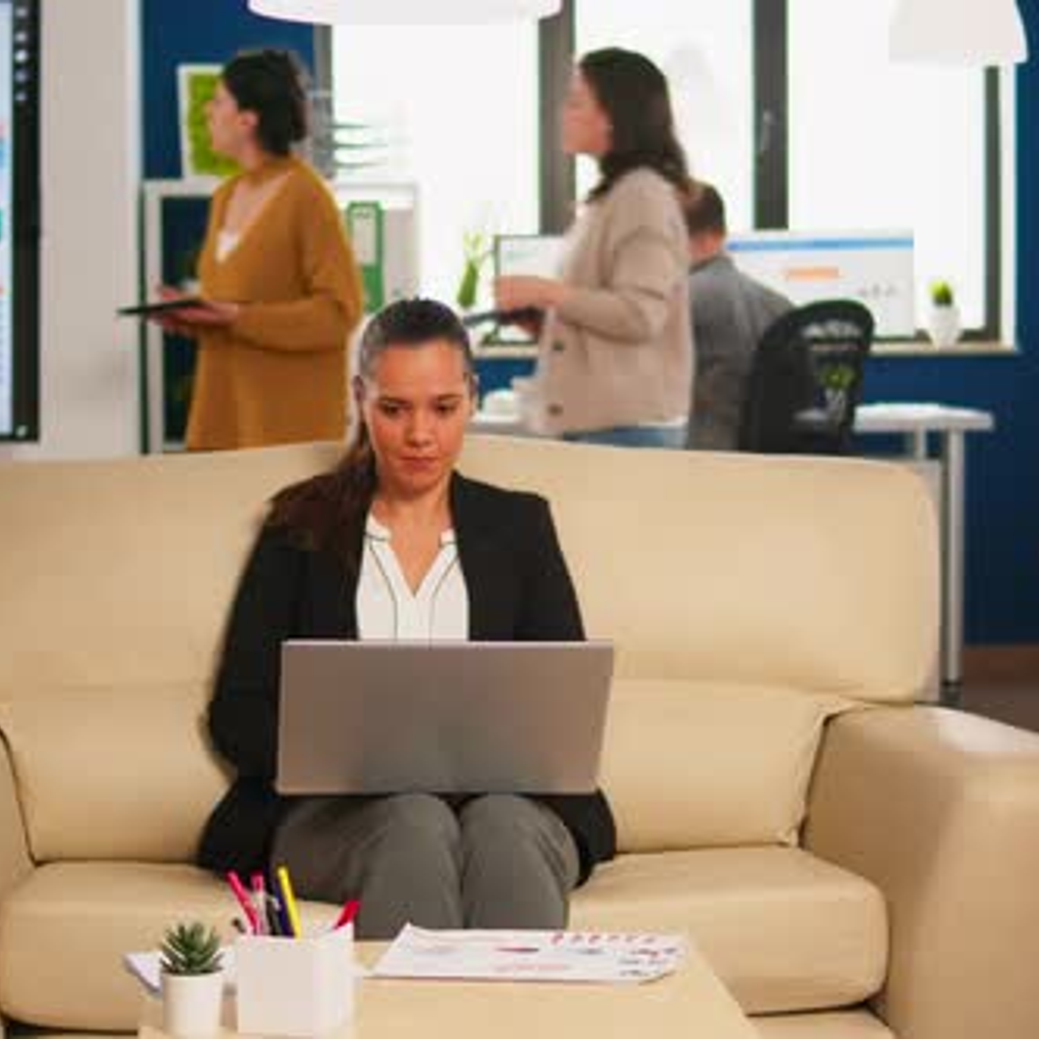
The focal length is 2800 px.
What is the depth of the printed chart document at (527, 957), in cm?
262.5
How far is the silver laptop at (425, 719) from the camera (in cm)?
315.2
